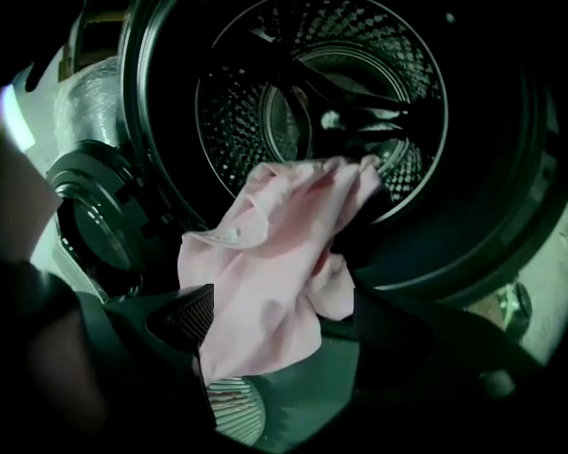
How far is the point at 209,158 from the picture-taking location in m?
0.223

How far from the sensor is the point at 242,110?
347 millimetres

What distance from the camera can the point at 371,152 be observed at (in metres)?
0.373

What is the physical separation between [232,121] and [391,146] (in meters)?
0.510

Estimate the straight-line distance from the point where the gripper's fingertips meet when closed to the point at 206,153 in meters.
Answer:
0.253

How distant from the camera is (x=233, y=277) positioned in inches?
4.78

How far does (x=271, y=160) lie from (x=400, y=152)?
1.587 ft

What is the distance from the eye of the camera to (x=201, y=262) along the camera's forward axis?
0.132 m

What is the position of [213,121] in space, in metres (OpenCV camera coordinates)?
(-0.187, -0.272, 0.283)

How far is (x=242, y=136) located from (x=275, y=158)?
18.8cm

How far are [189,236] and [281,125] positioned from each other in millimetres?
520

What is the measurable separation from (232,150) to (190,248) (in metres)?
0.357

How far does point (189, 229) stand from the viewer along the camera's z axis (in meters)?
0.239

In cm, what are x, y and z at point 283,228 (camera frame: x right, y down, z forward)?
(0.0, 0.4, 11.5)

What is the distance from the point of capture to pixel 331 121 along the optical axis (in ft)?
1.259

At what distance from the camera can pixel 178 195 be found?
18.1cm

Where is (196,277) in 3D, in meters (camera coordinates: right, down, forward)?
(-0.098, 0.062, 0.130)

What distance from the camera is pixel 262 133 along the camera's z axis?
47.2 centimetres

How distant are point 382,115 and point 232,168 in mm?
497
